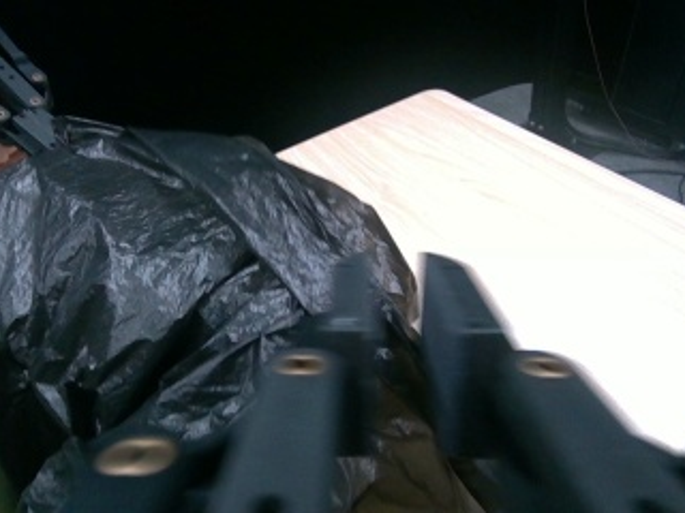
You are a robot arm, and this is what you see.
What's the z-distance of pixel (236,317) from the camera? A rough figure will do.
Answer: About 13 cm.
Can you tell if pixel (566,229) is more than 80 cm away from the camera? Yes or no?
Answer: No.
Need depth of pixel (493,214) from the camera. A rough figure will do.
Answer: About 43 cm.
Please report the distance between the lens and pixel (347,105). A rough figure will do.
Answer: About 133 cm.
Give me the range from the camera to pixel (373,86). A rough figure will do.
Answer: About 134 cm.
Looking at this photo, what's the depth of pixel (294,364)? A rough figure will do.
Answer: About 7 cm.
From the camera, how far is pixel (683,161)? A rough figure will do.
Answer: About 146 cm.
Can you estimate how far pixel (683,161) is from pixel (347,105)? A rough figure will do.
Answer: About 109 cm.
